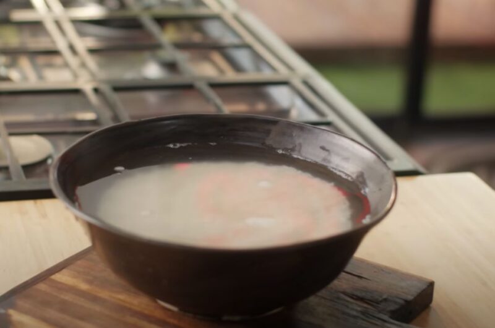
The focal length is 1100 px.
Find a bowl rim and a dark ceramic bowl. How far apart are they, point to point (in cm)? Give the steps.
Bowl rim: at (193, 247), depth: about 65.7 cm
Dark ceramic bowl: at (211, 265), depth: about 67.0 cm
Gap in the image plane: about 1.6 cm
Depth gap = 67.0 - 65.7 = 1.3 cm
Straight-line distance = sqrt(gap in the image plane^2 + depth gap^2) = sqrt(1.6^2 + 1.3^2) = 2.1 cm
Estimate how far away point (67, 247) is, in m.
0.913
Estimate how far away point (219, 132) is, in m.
0.858
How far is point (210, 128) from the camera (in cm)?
85.6
